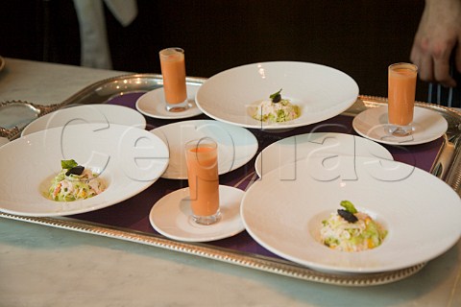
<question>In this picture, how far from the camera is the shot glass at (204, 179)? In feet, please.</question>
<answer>4.0 ft</answer>
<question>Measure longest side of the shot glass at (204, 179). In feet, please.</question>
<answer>0.4 ft</answer>
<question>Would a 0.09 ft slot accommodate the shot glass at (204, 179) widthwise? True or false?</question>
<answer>false</answer>
